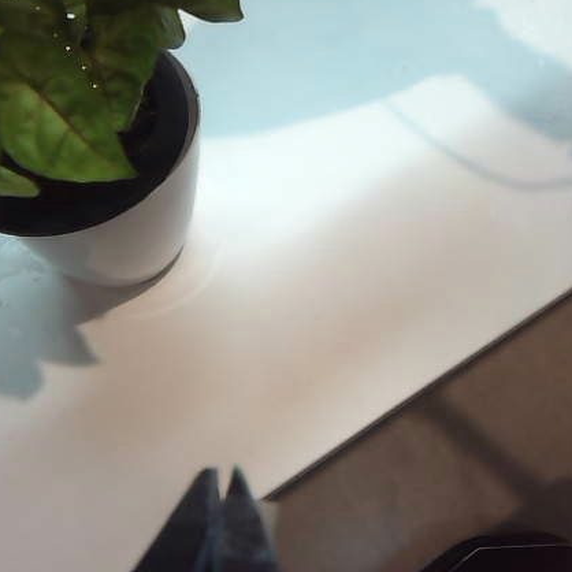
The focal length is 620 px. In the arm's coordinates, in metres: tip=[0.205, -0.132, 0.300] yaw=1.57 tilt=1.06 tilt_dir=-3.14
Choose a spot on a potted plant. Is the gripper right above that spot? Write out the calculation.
Potted plant: at (66, 121)
Where the gripper would land: below the picture
Error right in the picture ~ -0.076 m
Error up in the picture ~ 0.148 m
Picture right, in the arm's axes = (cos(yaw), sin(yaw)) = (cos(1.57), sin(1.57)) = (0.001, 1.000)
Picture up, in the arm's axes = (-sin(yaw), cos(yaw)) = (-1.000, 0.001)
Move = error right * picture right + error up * picture up = -0.076 * (0.001, 1.000) + 0.148 * (-1.000, 0.001) = (-0.148, -0.076) m
New position = tip + move = (0.205, -0.132) + (-0.148, -0.076) = (0.057, -0.208) m
Length of the move = sqrt((-0.148)**2 + (-0.076)**2) = 0.166 m
Lined up (within 0.02 m)? 0.166 >= 0.02, so no
